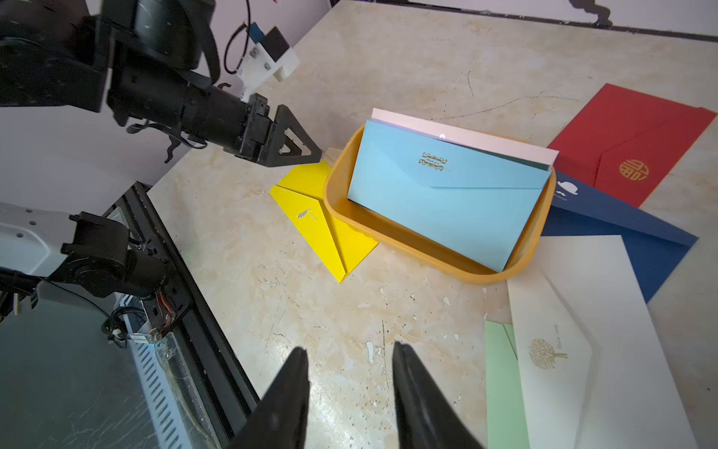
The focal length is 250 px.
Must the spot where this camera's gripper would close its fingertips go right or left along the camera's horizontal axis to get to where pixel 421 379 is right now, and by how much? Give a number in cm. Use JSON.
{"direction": "right", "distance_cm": 2.0}

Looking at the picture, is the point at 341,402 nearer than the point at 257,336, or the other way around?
the point at 341,402

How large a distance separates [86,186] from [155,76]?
1.783ft

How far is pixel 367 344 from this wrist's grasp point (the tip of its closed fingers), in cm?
23.1

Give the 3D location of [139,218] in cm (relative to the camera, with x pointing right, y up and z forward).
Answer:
(-46.8, -0.5, 55.7)

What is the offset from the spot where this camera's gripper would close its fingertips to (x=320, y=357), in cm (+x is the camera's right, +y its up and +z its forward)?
(-3.8, -11.4, 22.0)

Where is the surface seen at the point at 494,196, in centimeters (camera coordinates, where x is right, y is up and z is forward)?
(15.7, 2.0, 27.5)

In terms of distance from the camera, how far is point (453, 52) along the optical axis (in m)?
0.475

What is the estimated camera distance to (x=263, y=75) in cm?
29.9

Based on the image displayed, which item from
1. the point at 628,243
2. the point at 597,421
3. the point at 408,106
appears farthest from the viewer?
the point at 408,106

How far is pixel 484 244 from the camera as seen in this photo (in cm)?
28.9

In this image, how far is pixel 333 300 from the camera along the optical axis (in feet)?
1.121

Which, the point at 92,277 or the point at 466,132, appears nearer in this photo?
the point at 466,132

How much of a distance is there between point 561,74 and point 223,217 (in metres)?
0.607

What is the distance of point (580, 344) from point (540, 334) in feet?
0.106

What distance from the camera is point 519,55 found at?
0.422 metres

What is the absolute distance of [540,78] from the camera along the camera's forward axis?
1.279 feet

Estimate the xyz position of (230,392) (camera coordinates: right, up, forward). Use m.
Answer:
(-0.157, -0.215, 0.329)

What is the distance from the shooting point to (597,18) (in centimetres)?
41.6

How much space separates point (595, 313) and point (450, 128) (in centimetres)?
23.4

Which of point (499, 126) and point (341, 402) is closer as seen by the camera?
point (341, 402)

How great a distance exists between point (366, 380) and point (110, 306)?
0.495 m

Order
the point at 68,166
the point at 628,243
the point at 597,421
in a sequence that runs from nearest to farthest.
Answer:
the point at 597,421 < the point at 628,243 < the point at 68,166

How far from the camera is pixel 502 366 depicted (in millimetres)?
256

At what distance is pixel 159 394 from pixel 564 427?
0.482 m

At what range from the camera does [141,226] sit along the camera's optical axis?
0.541 m

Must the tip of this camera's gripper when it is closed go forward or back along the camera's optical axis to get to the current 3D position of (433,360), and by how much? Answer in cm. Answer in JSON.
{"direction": "forward", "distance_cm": 18.2}
